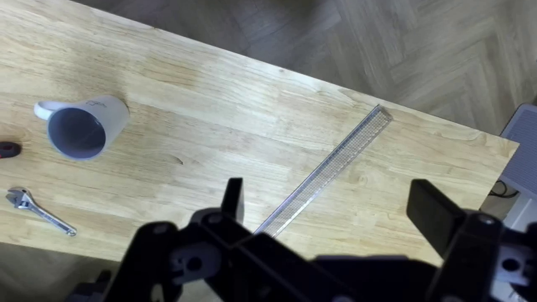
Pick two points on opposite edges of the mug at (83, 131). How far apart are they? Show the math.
Physical span ≈ 8.9 cm
Edges: (80, 101), (86, 159)
Span in pixels = √((86 - 80)² + (159 - 101)²) = 58 px
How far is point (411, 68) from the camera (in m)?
1.293
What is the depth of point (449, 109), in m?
1.378
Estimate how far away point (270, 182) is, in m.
0.658
